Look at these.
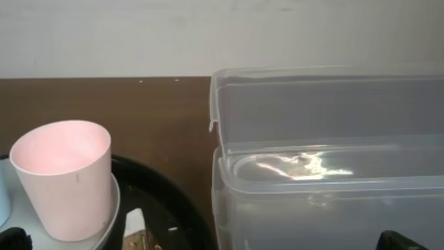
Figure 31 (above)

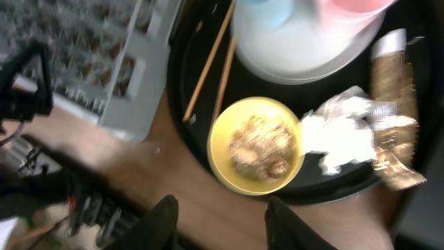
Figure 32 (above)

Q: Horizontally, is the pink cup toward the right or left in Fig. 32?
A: Right
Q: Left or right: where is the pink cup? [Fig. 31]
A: Left
